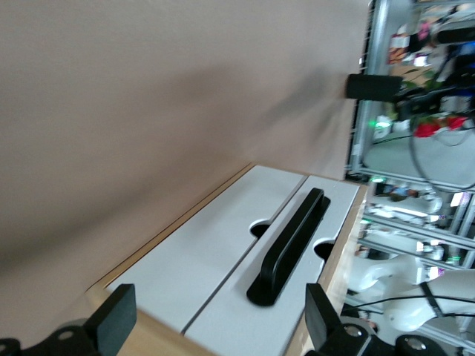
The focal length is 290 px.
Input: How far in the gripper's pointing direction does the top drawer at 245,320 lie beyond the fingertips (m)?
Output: Approx. 0.086 m.
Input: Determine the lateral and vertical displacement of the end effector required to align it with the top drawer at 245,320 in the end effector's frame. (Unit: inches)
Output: 0.6 in to the right and 2.8 in down.
